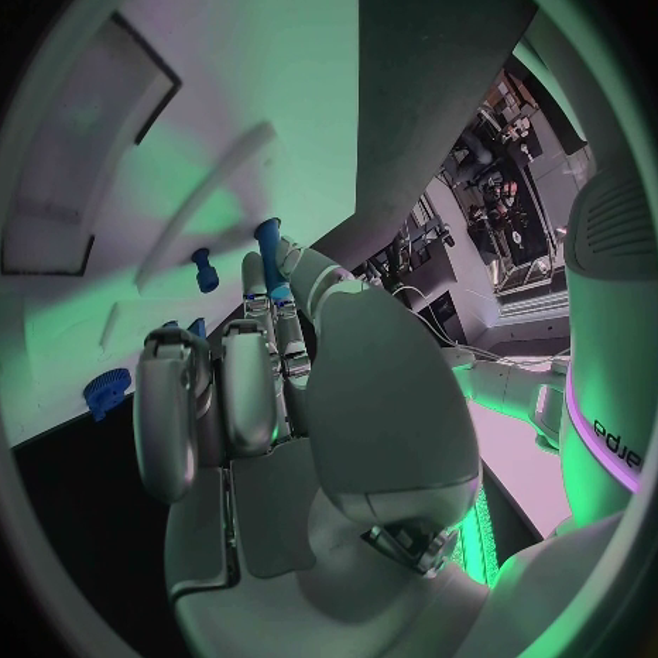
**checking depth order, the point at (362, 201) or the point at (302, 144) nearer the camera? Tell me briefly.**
The point at (302, 144), I think.

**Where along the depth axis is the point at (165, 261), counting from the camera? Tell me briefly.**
That's 8.3 centimeters.

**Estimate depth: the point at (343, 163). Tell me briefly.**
It's 12.0 centimeters away.

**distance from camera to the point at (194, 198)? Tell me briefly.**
6.7 centimeters, roughly.

